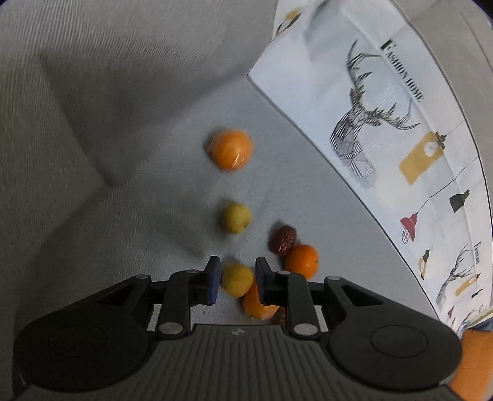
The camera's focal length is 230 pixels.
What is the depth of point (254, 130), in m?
0.250
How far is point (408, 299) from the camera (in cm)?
36.6
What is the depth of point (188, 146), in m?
0.205
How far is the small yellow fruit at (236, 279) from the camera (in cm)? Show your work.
True span: about 2.9 cm
Opposite edges: (231, 296), (242, 264)
Span in pixels = sqrt((242 - 231)^2 + (296 - 264)^2) = 34 px
Distance = focal length * true span / span in pixels = 230 * 2.9 / 34 = 19.6 cm
